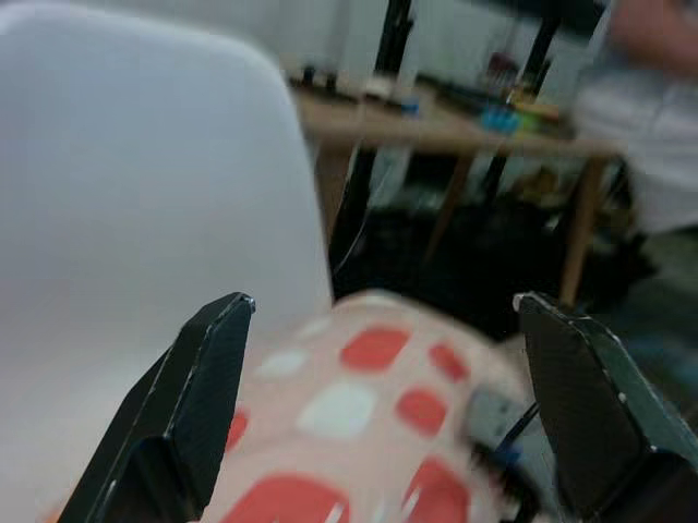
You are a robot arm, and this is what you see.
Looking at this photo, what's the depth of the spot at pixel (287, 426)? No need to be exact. Somewhere near 33 cm.
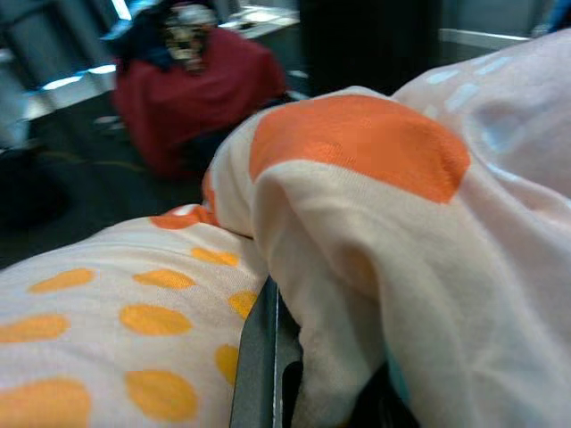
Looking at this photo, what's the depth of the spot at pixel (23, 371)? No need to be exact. Somewhere near 6 cm.
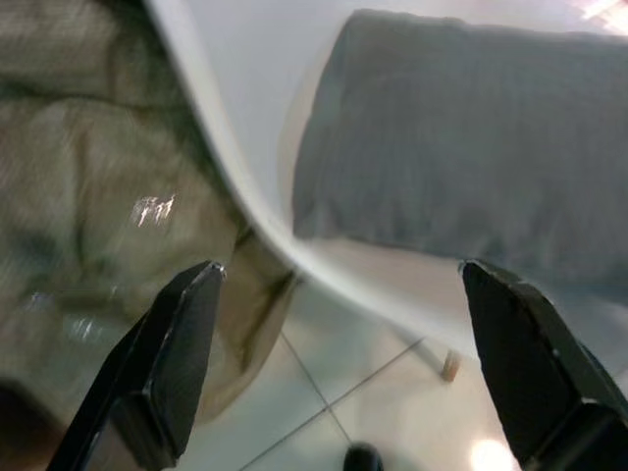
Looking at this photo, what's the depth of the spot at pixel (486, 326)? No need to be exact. Somewhere near 10 cm.
